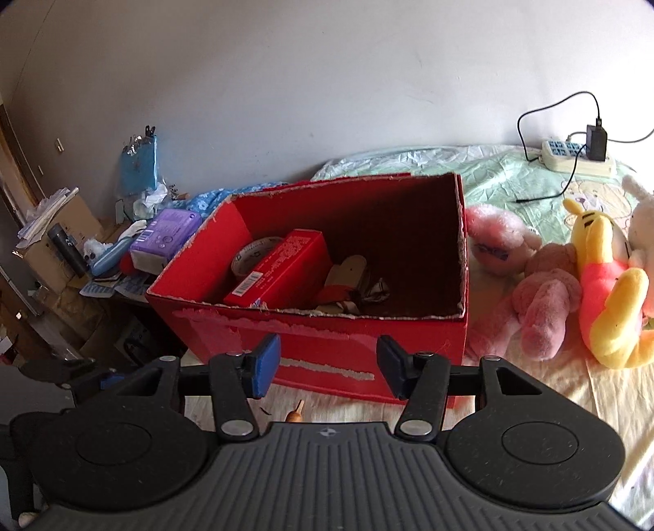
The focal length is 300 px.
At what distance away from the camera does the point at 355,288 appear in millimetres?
313

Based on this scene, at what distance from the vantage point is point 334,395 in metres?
0.267

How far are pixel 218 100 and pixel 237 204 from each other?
1.654ft

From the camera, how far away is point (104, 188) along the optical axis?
3.619ft

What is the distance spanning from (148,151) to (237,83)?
0.396m

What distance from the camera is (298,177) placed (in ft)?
2.575

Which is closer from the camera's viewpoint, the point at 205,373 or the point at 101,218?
the point at 205,373

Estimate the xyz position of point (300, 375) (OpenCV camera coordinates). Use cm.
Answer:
(-2.6, 9.7, 25.4)

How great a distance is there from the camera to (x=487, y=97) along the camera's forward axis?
0.495 metres

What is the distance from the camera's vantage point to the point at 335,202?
1.109 ft

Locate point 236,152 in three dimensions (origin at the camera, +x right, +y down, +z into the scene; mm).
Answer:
(-261, -315, 789)

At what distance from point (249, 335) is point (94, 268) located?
681 millimetres

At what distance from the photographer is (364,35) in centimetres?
49.0

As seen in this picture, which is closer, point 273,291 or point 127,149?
point 273,291

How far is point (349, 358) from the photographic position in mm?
206

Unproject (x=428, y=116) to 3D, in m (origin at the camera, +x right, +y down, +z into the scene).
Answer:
(0.210, -0.316, 0.572)

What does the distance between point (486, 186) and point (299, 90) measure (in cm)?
45.8

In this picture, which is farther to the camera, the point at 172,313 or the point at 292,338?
the point at 172,313

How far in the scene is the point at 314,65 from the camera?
1.858 ft

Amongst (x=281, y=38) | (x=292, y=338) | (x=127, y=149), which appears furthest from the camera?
(x=127, y=149)

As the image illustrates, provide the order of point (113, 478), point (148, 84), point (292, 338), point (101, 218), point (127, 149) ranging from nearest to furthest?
point (113, 478)
point (292, 338)
point (148, 84)
point (127, 149)
point (101, 218)

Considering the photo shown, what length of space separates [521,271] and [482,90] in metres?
0.424

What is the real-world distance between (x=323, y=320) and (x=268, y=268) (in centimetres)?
13.9
